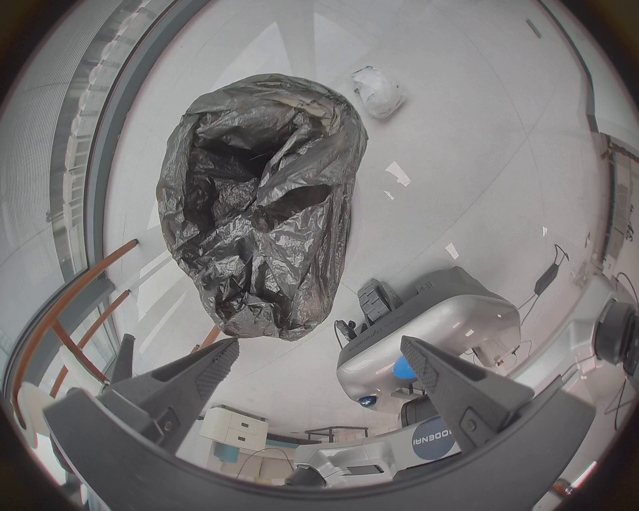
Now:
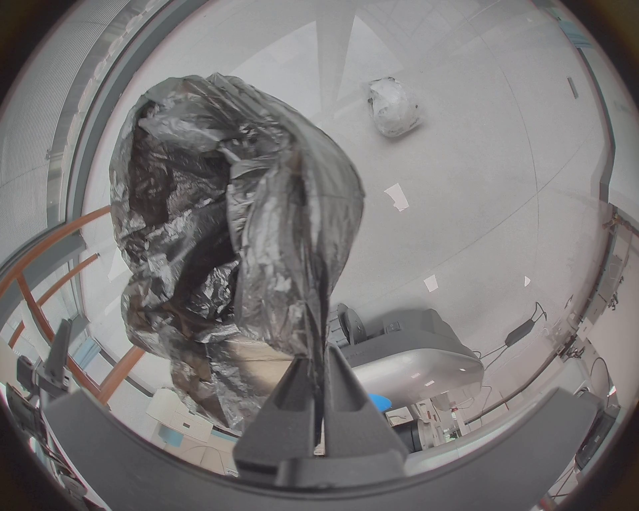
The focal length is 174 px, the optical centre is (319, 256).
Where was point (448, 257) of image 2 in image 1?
[460, 215]
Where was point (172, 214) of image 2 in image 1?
[217, 220]
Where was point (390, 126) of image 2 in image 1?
[380, 109]
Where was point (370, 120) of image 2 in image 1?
[360, 108]
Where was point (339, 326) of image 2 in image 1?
[377, 297]
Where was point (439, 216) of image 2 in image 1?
[441, 179]
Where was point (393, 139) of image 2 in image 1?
[384, 119]
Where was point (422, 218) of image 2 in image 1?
[427, 183]
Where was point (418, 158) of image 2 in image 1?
[410, 132]
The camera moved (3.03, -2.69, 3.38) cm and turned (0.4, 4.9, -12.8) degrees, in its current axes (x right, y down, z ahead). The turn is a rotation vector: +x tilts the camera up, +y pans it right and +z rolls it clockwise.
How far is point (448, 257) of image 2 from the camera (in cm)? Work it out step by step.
In image 1: (460, 215)
Lens distortion: too large to triangulate
Depth by eye ≈ 37.1 cm
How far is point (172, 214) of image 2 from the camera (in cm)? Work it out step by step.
In image 1: (217, 220)
Lens distortion: too large to triangulate
Depth by eye ≈ 15.4 cm
